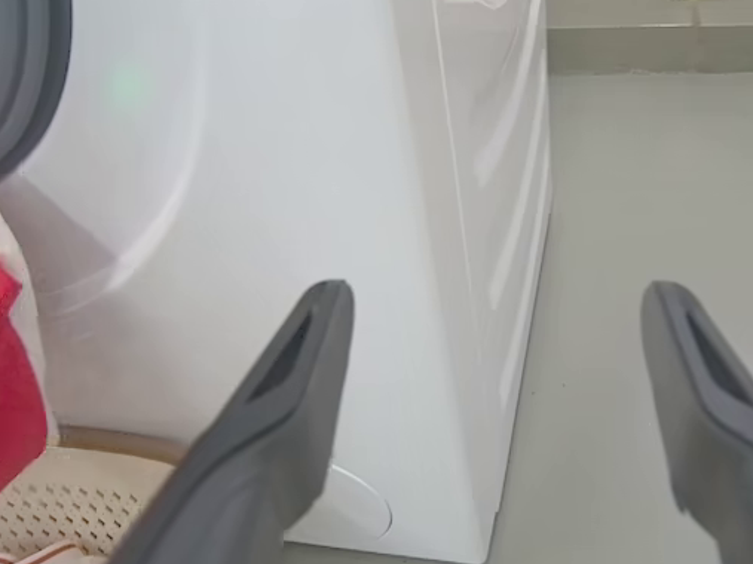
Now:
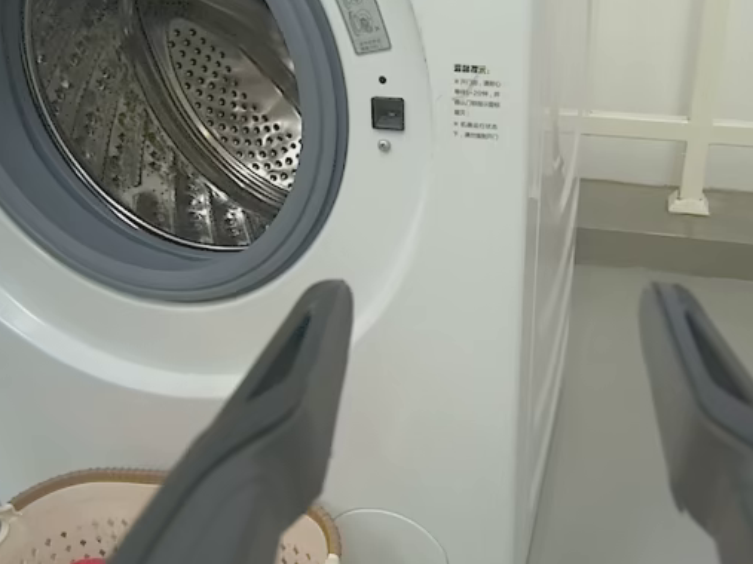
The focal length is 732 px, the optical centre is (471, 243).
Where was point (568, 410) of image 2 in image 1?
[554, 261]
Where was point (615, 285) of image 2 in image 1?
[605, 95]
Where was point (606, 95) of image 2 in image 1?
out of view
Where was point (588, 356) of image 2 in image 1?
[577, 189]
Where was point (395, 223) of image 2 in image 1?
[176, 25]
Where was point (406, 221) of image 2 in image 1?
[192, 20]
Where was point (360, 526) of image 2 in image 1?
hidden
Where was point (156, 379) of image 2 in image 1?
out of view
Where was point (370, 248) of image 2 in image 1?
[150, 76]
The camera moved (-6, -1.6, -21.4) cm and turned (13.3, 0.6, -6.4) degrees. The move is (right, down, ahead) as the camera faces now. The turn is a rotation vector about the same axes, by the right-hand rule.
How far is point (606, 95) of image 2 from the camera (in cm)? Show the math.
Match in image 1: out of view, so can't triangulate
Depth ≈ 144.0 cm
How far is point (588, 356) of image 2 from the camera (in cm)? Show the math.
Match in image 1: (577, 189)
Lens distortion: small
With the camera's turn undone = (577, 189) rotated by (-13.3, -0.6, 6.4) degrees = (566, 372)
Shift in x = 566 − 588 = -22 px
Pixels from centre = 566 − 471 = 95 px
Depth = (focal length × move right − pixels from centre × move ahead) ÷ shift = (732 × (-6) − 95 × (-21.4)) ÷ (-22) = (-4392 − (-2033)) ÷ (-22) = -2359 ÷ (-22) = 107.2 cm
